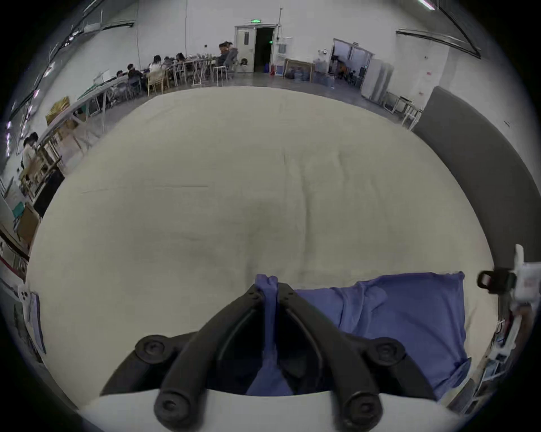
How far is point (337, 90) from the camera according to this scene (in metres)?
4.086

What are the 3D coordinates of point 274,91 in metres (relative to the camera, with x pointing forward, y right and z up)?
(0.696, 0.022, 0.679)

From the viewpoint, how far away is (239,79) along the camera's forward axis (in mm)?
3465

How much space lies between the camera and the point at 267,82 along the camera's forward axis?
3400mm

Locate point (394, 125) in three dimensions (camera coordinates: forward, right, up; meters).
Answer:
(0.734, 0.824, 0.609)

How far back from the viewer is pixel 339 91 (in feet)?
13.137

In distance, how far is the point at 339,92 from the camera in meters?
3.905

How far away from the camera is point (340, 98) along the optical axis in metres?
3.414

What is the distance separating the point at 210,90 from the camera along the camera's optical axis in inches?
26.45

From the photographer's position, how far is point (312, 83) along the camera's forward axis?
4066 millimetres

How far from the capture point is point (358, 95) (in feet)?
14.304

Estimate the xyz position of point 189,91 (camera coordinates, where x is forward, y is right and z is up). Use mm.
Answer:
(688, -490, 761)
